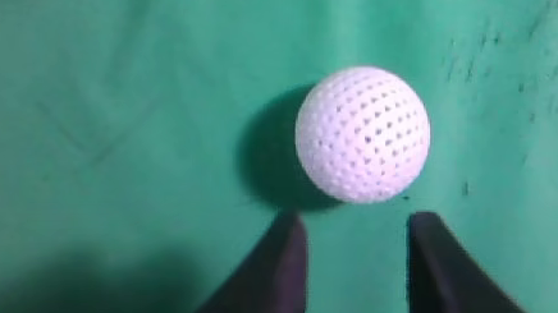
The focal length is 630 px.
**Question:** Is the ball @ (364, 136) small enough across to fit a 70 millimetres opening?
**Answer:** Yes

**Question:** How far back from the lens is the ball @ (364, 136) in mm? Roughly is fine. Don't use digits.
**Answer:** One hundred seventy-two millimetres

